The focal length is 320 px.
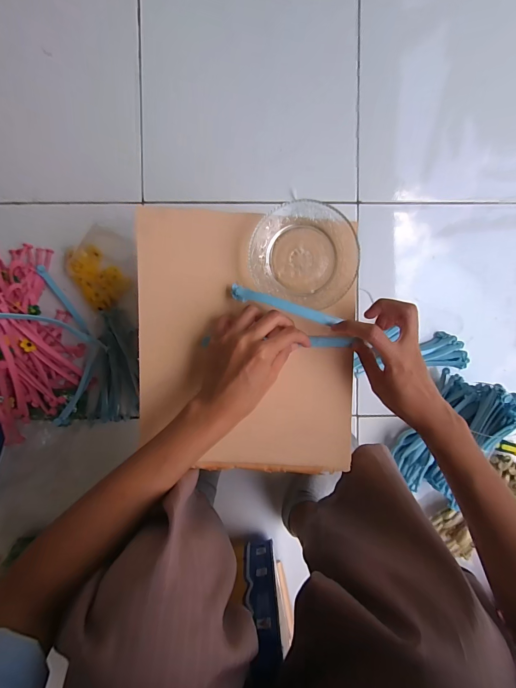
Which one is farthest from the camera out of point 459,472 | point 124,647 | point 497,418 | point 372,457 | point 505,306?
point 505,306

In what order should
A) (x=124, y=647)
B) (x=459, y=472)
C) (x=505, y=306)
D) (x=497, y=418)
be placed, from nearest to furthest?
(x=124, y=647)
(x=459, y=472)
(x=497, y=418)
(x=505, y=306)

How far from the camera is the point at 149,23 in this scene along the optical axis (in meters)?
0.573

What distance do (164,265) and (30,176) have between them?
1.440ft

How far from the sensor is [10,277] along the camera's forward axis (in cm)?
55.1

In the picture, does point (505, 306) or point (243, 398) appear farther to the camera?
point (505, 306)

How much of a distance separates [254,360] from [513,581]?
0.275 m

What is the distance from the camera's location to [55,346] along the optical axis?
1.864ft

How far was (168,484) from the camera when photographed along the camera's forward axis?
0.288 metres

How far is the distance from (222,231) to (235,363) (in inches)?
5.67

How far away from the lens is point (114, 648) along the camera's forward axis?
7.29 inches

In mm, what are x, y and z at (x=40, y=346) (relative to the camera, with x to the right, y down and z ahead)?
(-365, 5, 541)

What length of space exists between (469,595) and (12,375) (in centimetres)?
63.6

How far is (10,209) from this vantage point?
577 mm

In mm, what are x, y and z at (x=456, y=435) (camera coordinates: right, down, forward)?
(183, 84, 297)

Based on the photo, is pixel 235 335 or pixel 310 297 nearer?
pixel 235 335

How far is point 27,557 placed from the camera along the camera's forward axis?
0.253 metres

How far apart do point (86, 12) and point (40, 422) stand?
2.324 feet

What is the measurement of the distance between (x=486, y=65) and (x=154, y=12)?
646mm

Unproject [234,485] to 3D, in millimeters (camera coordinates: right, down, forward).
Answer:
(-45, 273, 620)

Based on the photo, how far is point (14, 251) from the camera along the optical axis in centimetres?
57.7

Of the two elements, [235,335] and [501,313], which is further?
[501,313]

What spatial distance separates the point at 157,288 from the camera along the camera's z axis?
1.148ft
